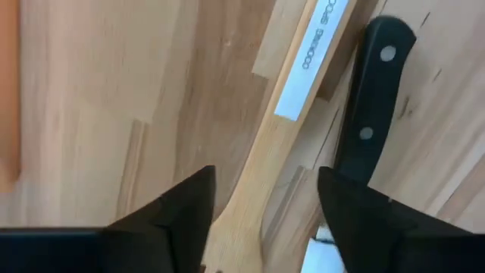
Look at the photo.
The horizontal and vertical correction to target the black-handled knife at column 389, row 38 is 5.1 cm right and 6.0 cm up.
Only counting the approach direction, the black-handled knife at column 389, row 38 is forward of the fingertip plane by 1.4 cm.
